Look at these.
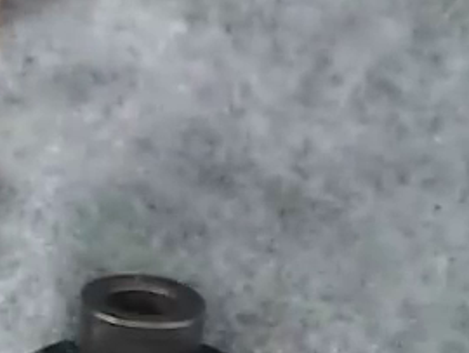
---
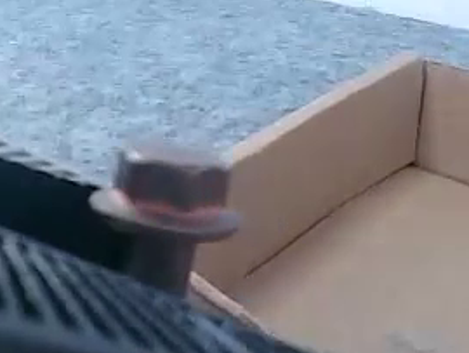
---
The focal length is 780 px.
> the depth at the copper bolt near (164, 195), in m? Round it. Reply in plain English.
The camera is 0.11 m from the copper bolt near (164, 195).
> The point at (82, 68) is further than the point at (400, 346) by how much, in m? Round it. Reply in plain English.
0.16 m more distance.
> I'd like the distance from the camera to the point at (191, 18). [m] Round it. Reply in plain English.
The point at (191, 18) sits about 0.47 m away.
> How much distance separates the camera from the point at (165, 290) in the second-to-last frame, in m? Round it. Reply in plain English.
About 0.11 m.
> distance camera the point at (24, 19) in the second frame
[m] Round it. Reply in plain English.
It's roughly 0.45 m from the lens.
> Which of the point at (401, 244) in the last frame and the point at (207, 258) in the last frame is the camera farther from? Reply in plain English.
The more distant is the point at (401, 244) in the last frame.
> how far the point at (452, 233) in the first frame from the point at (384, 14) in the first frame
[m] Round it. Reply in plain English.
Around 0.03 m, point to point.
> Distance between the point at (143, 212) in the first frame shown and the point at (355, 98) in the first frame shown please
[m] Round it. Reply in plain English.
Close to 0.03 m.
